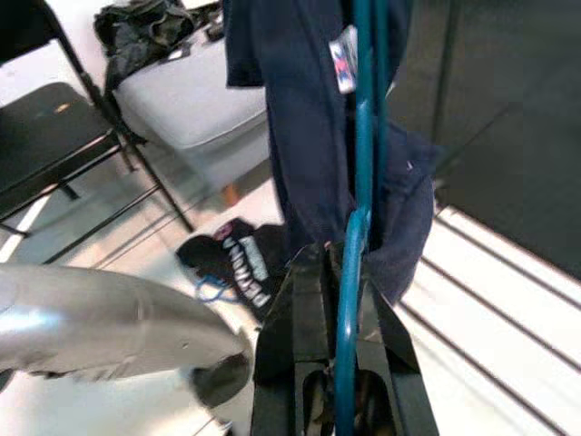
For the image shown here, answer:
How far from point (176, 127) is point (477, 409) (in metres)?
0.81

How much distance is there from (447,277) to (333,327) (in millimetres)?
812

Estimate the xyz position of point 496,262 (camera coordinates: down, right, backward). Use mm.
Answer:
(107, 449, -799)

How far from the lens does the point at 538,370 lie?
0.67 metres

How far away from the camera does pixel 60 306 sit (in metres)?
0.28

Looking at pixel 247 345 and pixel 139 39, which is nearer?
pixel 247 345

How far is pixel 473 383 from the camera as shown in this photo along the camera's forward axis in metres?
0.68

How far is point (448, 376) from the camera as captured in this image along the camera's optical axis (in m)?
0.70

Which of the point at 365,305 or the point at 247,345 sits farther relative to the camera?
the point at 247,345

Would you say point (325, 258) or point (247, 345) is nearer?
point (325, 258)

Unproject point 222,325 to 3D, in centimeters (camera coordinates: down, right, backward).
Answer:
(13.2, -7.8, -43.4)

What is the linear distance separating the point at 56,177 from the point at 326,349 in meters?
1.09

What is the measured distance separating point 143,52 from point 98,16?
0.21 m

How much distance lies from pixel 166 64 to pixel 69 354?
917mm

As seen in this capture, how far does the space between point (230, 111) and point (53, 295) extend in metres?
0.63

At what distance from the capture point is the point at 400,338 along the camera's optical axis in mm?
70

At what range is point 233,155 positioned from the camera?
875 millimetres

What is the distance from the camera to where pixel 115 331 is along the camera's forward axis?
309 mm

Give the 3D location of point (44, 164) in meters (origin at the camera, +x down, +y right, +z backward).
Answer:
(-0.117, -0.599, -0.903)

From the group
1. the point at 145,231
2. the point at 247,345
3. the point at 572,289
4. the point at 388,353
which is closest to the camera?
the point at 388,353

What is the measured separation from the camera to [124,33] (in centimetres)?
113.1

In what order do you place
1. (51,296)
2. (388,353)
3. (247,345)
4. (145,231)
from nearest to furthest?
(388,353)
(51,296)
(247,345)
(145,231)

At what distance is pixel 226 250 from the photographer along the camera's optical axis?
2.961 feet
